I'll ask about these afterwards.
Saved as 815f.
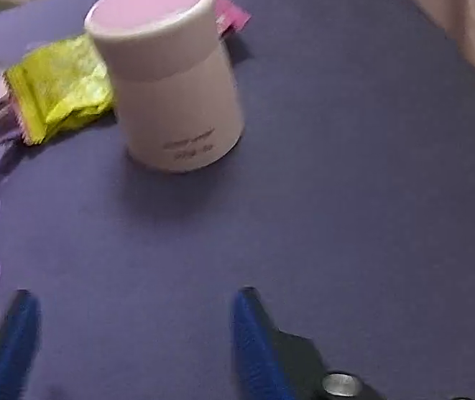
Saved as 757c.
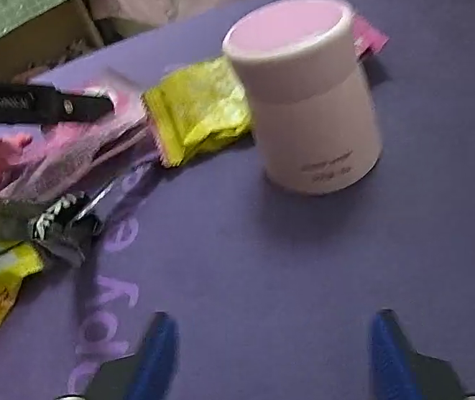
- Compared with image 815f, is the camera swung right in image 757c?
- no
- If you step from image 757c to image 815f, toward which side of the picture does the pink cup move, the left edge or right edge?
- left edge
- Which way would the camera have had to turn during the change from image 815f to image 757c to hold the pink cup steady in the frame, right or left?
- right
